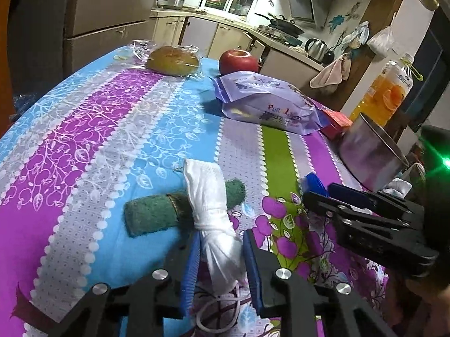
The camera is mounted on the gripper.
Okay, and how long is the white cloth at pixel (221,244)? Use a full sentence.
The longest measurement of the white cloth at pixel (221,244) is around 8.3 cm.
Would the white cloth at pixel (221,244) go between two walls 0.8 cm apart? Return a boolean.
False
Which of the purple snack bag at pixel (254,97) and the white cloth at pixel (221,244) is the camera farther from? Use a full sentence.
Seen from the camera, of the purple snack bag at pixel (254,97) and the white cloth at pixel (221,244) the further one is the purple snack bag.
